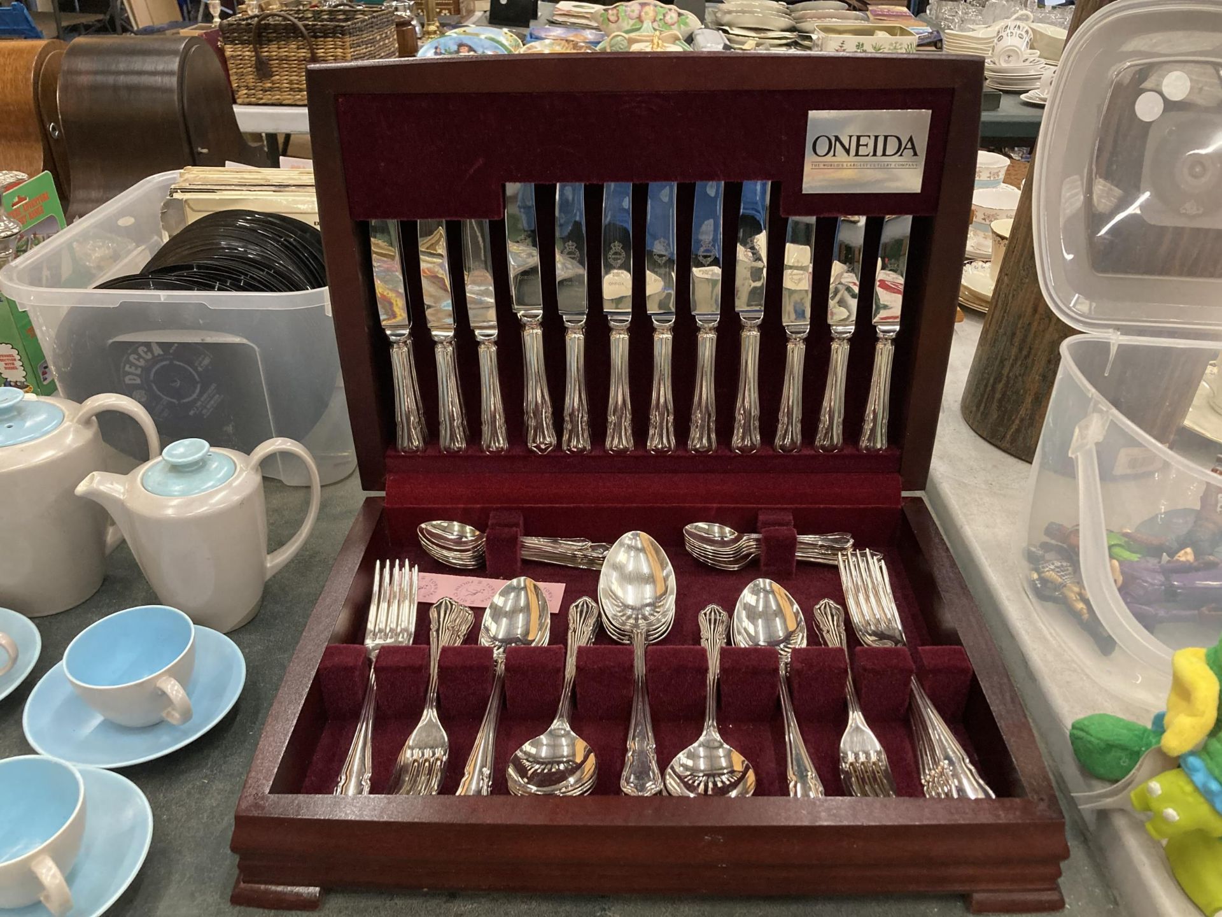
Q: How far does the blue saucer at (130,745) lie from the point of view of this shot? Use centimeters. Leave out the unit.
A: 72.8
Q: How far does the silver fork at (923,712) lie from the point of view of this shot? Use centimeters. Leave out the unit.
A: 72.8
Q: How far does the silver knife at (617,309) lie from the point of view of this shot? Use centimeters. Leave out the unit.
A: 83.5
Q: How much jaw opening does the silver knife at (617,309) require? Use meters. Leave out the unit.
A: 0.019
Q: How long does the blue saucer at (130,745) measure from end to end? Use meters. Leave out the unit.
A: 0.145
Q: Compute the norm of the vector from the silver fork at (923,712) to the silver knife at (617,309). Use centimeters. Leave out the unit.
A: 34.9
